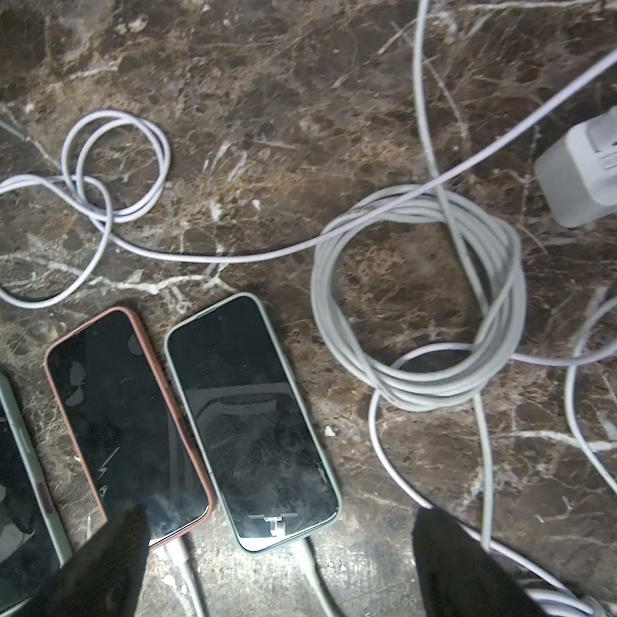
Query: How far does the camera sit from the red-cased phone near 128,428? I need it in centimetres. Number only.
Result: 24.0
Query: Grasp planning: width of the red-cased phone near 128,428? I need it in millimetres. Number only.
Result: 79
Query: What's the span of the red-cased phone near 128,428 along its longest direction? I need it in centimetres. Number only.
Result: 15.1
